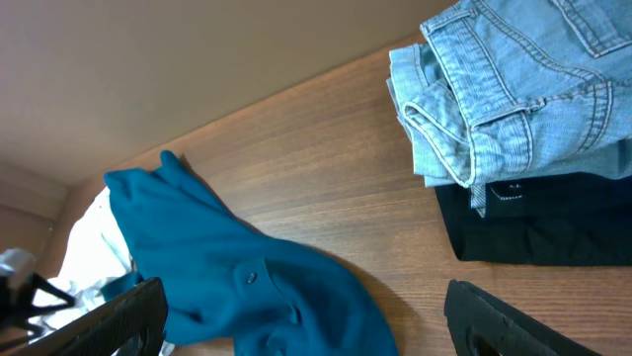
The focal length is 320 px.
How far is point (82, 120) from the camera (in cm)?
66.1
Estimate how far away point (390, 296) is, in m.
0.33
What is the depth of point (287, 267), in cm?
33.0
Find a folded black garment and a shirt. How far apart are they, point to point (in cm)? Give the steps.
Folded black garment: pixel (537, 222), depth ≈ 26.3 cm
Shirt: pixel (237, 272), depth ≈ 32.9 cm
Offset across the image ≈ 27.0 cm
Depth offset = 32.9 - 26.3 = 6.6 cm
Total distance = sqrt(offset across the image^2 + depth offset^2) = sqrt(27.0^2 + 6.6^2) = 27.8 cm
